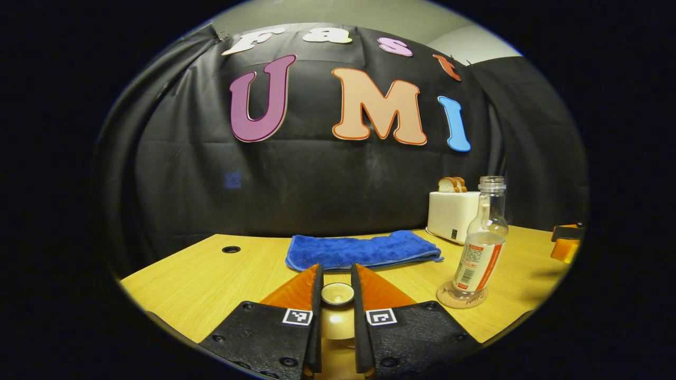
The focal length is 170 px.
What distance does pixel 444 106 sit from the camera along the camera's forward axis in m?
0.51

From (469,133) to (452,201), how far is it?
0.45 m

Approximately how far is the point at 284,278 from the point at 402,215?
44.1cm

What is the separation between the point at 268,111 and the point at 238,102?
0.539ft

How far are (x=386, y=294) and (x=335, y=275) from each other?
0.21m

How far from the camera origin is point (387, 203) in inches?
20.99

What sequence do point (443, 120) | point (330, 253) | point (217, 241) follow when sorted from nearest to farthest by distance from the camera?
point (330, 253) < point (217, 241) < point (443, 120)

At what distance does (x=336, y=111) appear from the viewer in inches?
17.80

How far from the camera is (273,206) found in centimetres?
49.9

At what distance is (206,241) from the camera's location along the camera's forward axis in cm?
39.8

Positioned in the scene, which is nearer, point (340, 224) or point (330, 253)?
point (330, 253)

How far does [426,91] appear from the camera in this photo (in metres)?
0.50

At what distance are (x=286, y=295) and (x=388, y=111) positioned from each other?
0.57 m

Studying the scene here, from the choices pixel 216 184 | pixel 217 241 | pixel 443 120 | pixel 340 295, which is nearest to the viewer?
pixel 340 295

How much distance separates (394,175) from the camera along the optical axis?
0.52 meters

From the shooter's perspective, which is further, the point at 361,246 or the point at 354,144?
the point at 354,144

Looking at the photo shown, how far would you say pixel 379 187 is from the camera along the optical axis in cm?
51.8

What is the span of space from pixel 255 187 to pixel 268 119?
0.776 ft

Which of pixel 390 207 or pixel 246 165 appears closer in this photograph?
pixel 246 165

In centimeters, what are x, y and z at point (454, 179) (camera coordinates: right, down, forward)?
(35.7, -5.2, 42.4)

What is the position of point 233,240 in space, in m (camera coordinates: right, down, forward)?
(-0.330, 0.168, 0.448)

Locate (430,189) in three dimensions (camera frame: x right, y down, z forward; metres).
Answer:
(0.334, -0.020, 0.543)

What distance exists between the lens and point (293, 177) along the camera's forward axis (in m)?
0.48
